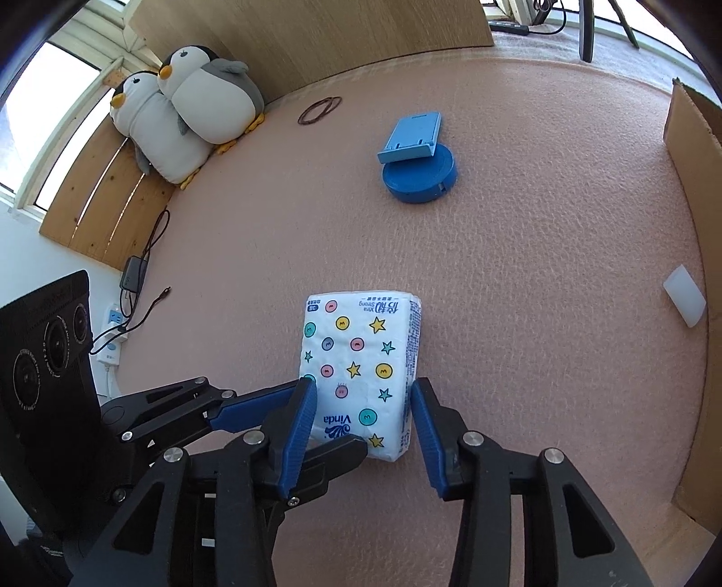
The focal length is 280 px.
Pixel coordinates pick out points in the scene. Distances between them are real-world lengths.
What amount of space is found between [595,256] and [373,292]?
121 millimetres

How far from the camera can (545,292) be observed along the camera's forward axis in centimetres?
11.8

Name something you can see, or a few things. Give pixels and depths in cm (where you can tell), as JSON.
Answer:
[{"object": "small white block", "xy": [683, 302]}, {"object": "box wall", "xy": [695, 144]}, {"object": "flat holder", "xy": [417, 151], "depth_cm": 15.1}]

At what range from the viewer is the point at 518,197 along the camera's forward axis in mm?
136

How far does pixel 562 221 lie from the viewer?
12.0 cm

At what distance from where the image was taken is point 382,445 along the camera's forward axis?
106 mm

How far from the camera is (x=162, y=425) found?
9.8 cm

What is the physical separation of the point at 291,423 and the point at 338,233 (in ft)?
0.460

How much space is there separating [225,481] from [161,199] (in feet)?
2.090

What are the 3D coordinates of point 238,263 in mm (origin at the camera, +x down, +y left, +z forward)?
(-47, 118, 244)

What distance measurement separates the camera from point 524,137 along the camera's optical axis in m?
0.142

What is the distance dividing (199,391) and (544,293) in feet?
0.625

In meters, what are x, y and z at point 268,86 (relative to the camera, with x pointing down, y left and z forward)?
(-0.386, 0.160, 0.337)

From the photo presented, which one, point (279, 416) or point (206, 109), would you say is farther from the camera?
point (206, 109)

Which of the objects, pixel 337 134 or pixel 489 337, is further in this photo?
pixel 337 134

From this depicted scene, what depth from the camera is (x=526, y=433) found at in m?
0.106

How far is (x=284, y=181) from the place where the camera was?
24.8 cm

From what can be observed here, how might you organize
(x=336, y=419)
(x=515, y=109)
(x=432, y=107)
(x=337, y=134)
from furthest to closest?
(x=337, y=134)
(x=432, y=107)
(x=515, y=109)
(x=336, y=419)
